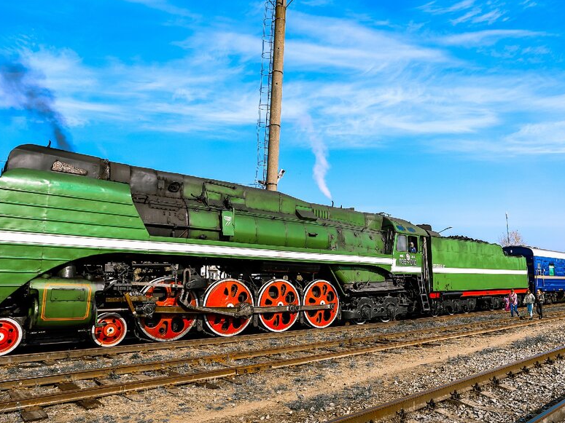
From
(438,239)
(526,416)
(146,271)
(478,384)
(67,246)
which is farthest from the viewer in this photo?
(438,239)

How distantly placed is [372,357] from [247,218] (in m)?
4.83

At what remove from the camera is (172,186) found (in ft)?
36.7

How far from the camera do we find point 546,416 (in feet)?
15.0

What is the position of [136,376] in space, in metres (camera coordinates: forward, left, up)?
(7.35, 2.27, -2.63)

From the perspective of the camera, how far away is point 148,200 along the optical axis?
1054cm

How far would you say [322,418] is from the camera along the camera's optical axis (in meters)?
5.23

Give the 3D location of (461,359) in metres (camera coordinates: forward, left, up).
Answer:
(8.68, -3.67, -3.05)

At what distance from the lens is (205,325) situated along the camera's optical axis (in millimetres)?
11174

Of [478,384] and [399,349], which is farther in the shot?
[399,349]

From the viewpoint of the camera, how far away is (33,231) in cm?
868

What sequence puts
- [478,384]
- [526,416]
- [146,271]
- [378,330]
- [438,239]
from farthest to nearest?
[438,239]
[378,330]
[146,271]
[478,384]
[526,416]

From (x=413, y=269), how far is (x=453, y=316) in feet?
10.8

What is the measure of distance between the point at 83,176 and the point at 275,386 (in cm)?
595

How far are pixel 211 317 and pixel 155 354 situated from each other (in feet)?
7.52

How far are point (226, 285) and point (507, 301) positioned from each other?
16.5 m

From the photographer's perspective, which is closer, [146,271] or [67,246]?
[67,246]

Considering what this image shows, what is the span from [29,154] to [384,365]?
8053 millimetres

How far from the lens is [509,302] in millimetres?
18173

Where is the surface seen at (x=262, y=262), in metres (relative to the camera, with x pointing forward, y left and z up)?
(11.95, 0.48, -1.37)

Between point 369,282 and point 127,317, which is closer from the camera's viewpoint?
point 127,317

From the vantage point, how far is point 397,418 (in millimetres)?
5005

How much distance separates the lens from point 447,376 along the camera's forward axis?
7.22 metres
